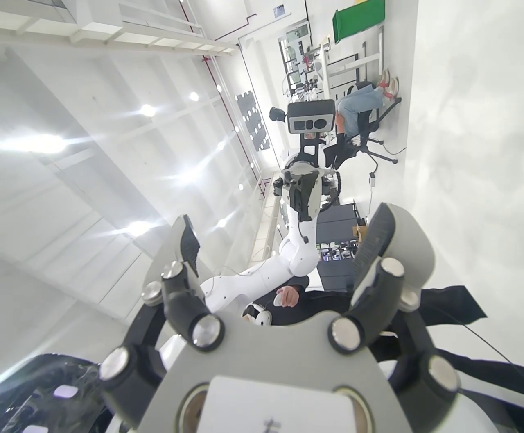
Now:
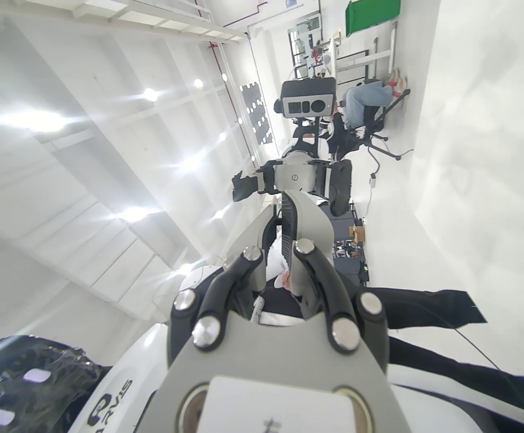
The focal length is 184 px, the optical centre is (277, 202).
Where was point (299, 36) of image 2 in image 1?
[289, 43]
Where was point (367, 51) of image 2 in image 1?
[356, 55]
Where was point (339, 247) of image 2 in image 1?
[344, 248]
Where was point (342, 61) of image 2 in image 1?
[332, 66]
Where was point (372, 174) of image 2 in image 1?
[371, 173]
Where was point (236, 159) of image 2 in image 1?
[235, 167]
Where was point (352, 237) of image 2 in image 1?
[356, 237]
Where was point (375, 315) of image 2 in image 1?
on the gripper
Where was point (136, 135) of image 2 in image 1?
[136, 151]
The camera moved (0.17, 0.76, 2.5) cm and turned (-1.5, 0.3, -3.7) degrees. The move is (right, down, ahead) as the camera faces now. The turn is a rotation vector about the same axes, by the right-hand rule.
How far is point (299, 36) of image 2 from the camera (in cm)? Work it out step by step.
Match in image 1: (289, 43)
Lens distortion: small
With the camera's turn undone = (289, 43) rotated by (1.5, -0.3, 3.7) degrees = (299, 36)
Shift in x = 299 − 299 = 0 px, too small to triangulate
Estimated depth ≈ 534.6 cm
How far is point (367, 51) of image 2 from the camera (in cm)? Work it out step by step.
Match in image 1: (356, 55)
Lens distortion: small
With the camera's turn undone = (356, 55) rotated by (1.5, -0.3, 3.7) degrees = (366, 53)
Shift in y = 53 − 51 = 2 px, too small to triangulate
Estimated depth ≈ 257.9 cm
